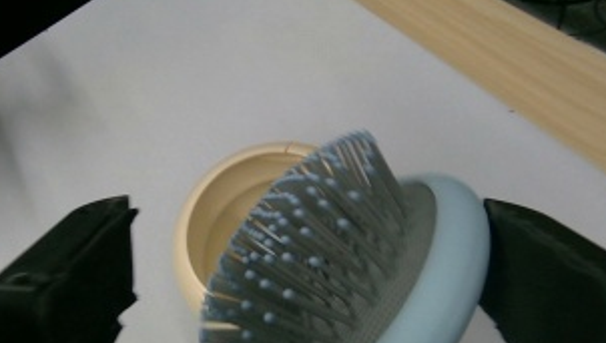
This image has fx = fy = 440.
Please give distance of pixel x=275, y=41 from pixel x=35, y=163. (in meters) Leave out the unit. 0.246
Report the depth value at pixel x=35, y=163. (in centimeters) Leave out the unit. 37.5
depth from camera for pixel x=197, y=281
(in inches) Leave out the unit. 7.4
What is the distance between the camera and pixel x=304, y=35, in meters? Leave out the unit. 0.394
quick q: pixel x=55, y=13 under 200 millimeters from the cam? No.
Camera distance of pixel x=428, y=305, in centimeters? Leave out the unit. 7.7
